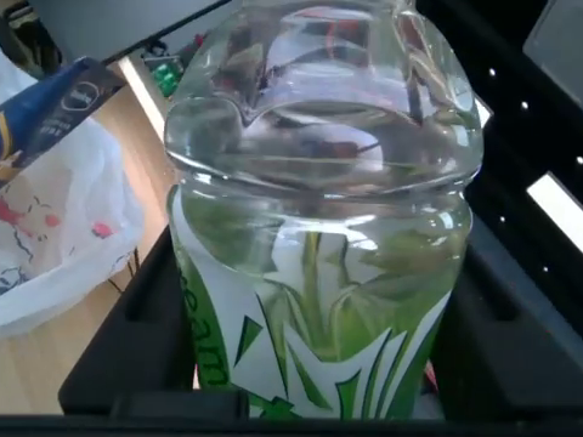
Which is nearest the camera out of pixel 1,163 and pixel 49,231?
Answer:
pixel 1,163
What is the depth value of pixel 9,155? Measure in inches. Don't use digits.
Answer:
twelve inches
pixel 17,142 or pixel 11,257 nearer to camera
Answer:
pixel 17,142
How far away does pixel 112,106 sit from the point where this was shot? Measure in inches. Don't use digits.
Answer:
twenty-eight inches
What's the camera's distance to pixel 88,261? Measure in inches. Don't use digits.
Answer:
thirteen inches
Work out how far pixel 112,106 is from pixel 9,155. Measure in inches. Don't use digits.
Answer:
seventeen inches
